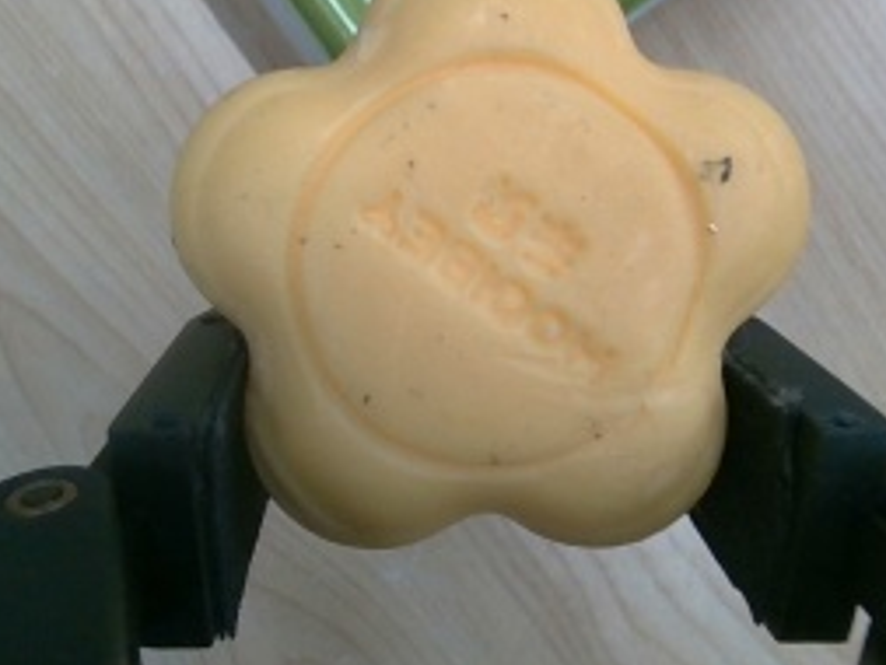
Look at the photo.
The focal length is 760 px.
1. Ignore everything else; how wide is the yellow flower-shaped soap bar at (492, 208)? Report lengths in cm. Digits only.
6.0
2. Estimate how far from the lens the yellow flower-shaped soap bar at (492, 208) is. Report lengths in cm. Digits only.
6.8
